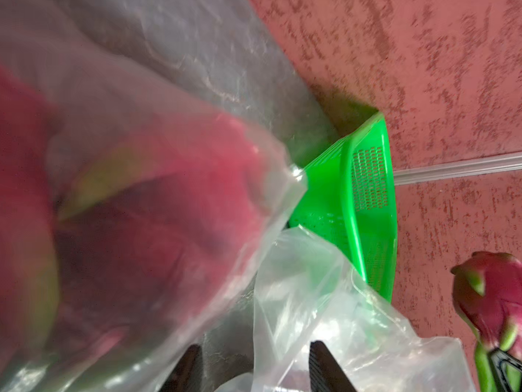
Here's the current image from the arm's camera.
If the dragon fruit at (500, 300) were shoved to the right across the picture, would it head toward the middle or the edge?
[1] the edge
[2] the middle
Answer:
1
Nudging the green basket at (345, 208) so it sits nearer the image's vertical centre line means moving it which way, left or right?
[1] right
[2] left
Answer:
2
From the camera's view, which side of the gripper is the dragon fruit at (500, 300) on, right or left?
[1] right
[2] left
Answer:
1
